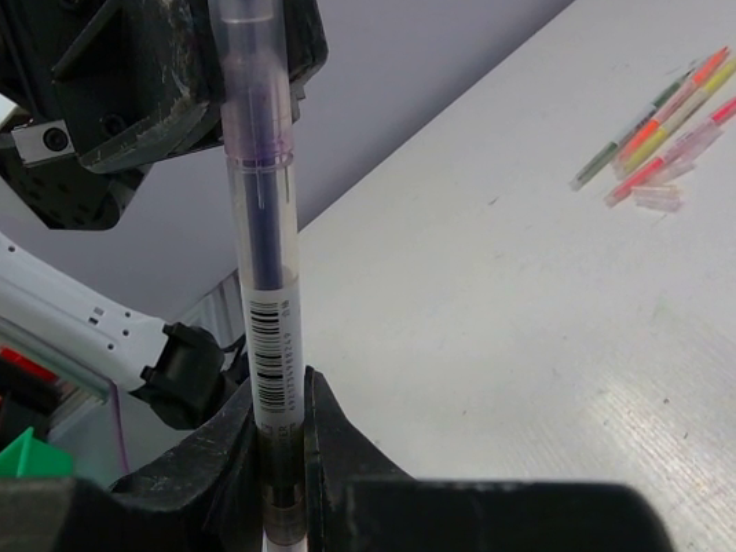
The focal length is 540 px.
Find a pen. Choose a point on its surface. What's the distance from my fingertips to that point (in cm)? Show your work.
Where the fingertips would meet: pixel (287, 382), depth ≈ 14.9 cm
Pen: pixel (633, 128), depth ≈ 50.0 cm
Forward = object depth - fingertip depth = 50.0 - 14.9 = 35.1 cm
Right of the fingertips ≈ 31.1 cm
Down from the fingertips ≈ -19.3 cm
Distance = √(forward² + right² + down²) = √(35.1² + 31.1² + (-19.3)²) = 50.7 cm
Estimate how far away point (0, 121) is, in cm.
26.7
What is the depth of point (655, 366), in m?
0.371
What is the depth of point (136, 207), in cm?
73.8
